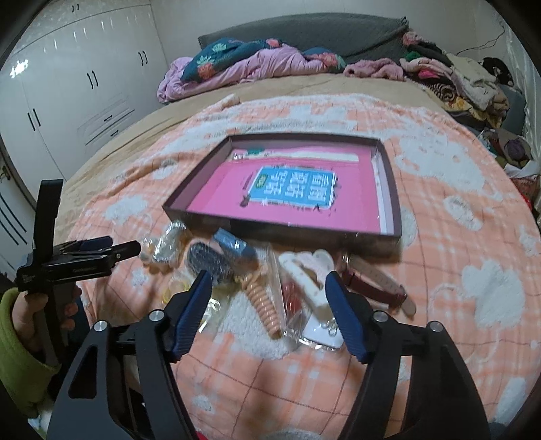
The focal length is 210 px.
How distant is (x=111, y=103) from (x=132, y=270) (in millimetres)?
2444

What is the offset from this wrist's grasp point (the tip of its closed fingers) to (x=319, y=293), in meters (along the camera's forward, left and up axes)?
(0.032, -0.041, -0.023)

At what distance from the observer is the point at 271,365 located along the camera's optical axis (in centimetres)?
15.6

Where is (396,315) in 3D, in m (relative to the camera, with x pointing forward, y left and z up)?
(0.158, -0.124, -0.090)

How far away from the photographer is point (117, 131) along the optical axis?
173.5cm

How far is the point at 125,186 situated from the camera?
1.450 feet

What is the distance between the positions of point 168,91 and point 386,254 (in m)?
1.816

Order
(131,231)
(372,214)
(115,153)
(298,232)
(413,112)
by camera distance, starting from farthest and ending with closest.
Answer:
(115,153), (413,112), (131,231), (372,214), (298,232)

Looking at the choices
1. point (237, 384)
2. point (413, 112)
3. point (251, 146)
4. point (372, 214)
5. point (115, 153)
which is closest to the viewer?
point (237, 384)

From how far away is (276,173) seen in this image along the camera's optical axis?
331 millimetres

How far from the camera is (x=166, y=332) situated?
6.9cm

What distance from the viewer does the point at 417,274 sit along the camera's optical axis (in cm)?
17.5

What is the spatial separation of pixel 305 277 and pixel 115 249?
202mm

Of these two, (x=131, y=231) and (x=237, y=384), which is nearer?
(x=237, y=384)

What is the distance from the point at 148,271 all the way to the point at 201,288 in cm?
20.0

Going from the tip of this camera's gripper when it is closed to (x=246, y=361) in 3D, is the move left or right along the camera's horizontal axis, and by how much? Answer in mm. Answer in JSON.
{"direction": "left", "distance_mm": 22}

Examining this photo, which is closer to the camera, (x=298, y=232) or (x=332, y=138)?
(x=298, y=232)

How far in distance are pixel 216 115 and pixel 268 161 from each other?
16.48 inches

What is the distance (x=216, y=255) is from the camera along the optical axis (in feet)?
0.720

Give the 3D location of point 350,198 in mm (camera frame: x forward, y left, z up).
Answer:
(273, -113, 34)

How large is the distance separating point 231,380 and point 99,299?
9.91 inches

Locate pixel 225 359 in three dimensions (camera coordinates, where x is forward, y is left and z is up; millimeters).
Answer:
(164, 41, -131)

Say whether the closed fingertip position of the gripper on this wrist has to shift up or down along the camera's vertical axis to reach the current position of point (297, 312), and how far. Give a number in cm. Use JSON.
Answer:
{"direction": "down", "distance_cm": 4.7}

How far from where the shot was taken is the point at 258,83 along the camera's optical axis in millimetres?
1134

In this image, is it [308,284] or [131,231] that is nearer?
[308,284]

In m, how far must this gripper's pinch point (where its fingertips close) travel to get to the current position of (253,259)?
0.105

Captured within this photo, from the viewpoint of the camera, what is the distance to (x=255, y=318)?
19.2cm
